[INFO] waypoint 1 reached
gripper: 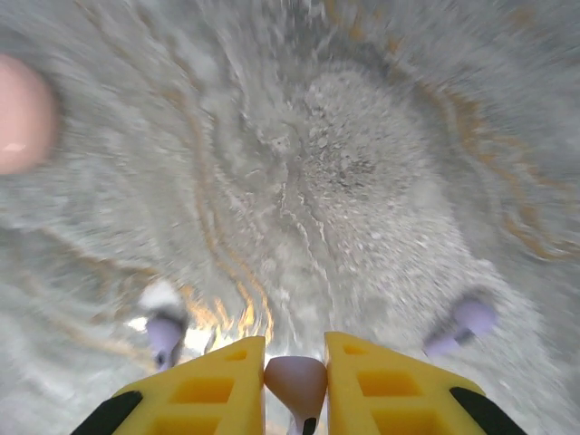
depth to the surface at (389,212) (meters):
0.150
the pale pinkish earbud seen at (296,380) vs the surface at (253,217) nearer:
pale pinkish earbud seen at (296,380)
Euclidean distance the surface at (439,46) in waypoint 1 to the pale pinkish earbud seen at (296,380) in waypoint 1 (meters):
0.132
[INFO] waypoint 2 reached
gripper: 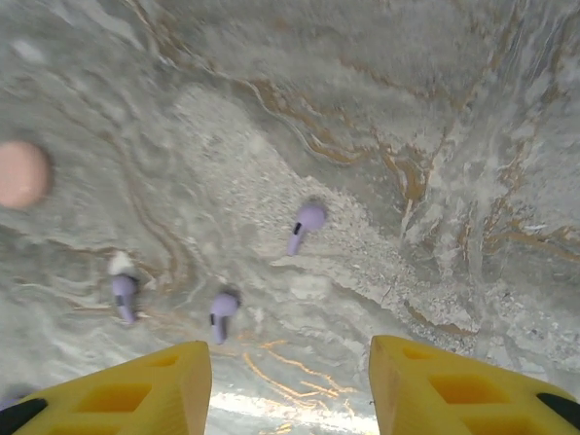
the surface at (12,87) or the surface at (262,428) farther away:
surface at (12,87)
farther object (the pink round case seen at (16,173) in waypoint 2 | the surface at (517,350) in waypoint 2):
pink round case seen at (16,173) in waypoint 2
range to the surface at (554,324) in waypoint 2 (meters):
0.195
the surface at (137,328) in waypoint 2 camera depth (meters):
0.260
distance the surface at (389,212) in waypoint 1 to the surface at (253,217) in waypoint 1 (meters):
0.058
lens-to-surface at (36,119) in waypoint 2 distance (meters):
0.280
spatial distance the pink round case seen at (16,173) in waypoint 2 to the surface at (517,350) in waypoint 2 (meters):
0.331
